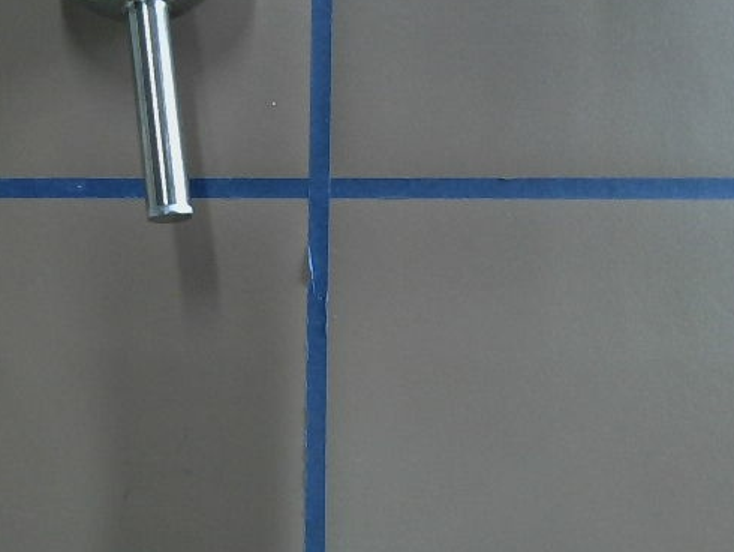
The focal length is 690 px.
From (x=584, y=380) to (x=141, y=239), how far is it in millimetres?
224

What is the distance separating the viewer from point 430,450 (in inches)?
13.25

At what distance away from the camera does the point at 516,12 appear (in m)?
0.33

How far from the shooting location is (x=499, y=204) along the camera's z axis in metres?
0.33

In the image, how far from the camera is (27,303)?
1.101 ft

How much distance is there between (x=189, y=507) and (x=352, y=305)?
0.417 ft

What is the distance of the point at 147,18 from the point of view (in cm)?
28.6

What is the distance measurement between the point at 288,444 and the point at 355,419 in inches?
1.38

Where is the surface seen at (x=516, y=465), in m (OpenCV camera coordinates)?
(0.070, 0.090, 0.337)

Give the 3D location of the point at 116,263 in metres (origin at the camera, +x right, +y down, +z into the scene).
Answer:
(-0.124, -0.006, 0.335)

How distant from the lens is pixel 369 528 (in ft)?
1.11

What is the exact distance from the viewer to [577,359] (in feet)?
1.10

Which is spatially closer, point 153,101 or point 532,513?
point 153,101

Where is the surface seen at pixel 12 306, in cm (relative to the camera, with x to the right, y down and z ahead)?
(-17.6, 1.5, 33.6)

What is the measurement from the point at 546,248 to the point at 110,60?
231mm

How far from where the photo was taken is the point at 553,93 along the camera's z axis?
33.3 cm

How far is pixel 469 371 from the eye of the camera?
336 millimetres

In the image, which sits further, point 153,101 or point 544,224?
point 544,224

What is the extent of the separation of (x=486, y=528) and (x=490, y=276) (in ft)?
0.39

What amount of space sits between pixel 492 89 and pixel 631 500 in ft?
0.67
